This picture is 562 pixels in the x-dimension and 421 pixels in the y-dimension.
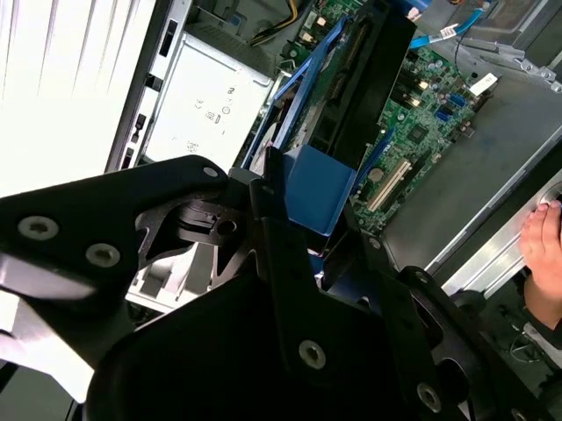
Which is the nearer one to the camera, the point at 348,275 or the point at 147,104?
the point at 348,275

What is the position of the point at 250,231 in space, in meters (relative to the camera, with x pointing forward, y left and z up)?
(0.101, 0.008, -0.006)

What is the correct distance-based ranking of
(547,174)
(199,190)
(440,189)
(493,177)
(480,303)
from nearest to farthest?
(199,190)
(547,174)
(493,177)
(440,189)
(480,303)

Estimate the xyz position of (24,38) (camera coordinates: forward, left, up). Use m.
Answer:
(0.264, 0.196, 0.131)

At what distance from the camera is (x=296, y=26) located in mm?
388

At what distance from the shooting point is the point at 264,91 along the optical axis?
28.7cm

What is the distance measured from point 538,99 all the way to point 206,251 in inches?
17.13

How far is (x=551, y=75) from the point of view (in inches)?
11.06

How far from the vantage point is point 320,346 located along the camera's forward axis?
0.225 ft

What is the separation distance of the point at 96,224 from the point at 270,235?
0.133 ft

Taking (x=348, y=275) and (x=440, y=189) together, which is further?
(x=440, y=189)

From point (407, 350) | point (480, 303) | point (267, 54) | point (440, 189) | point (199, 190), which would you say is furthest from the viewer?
point (480, 303)

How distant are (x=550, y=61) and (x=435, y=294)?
0.28m

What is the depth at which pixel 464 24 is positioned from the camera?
1.112ft

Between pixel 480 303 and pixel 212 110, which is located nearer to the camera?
pixel 212 110

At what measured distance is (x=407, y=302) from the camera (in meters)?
0.09

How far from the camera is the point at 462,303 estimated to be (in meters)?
0.61

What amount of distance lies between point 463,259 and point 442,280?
32mm

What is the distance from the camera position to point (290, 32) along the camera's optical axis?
0.39 metres

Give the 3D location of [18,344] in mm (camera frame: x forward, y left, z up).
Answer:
(75, 57, -30)

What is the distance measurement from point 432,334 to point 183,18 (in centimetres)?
25.8

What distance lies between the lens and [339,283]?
11.8 cm

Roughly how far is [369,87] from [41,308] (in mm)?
126
